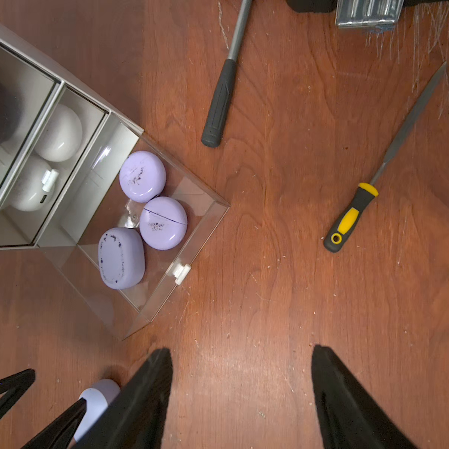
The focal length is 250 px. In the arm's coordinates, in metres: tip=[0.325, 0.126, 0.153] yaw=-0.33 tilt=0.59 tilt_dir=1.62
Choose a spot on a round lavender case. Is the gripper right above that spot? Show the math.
Round lavender case: at (141, 176)
Spot straight below the gripper: (282, 292)
Offset right in the picture ≈ -0.139 m
Offset up in the picture ≈ 0.104 m
Picture right, in the arm's axes = (cos(yaw), sin(yaw)) = (cos(-0.33), sin(-0.33)) = (0.946, -0.324)
Picture up, in the arm's axes = (-sin(yaw), cos(yaw)) = (0.324, 0.946)
Move = offset right × picture right + offset up × picture up = -0.139 × (0.946, -0.324) + 0.104 × (0.324, 0.946) = (-0.098, 0.143) m
Target = tip + move = (0.325, 0.126) + (-0.098, 0.143) = (0.227, 0.269) m
Length of the move = √((-0.098)² + 0.143²) = 0.173 m
Lined up (within 0.02 m)? 0.173 ≥ 0.02, so no
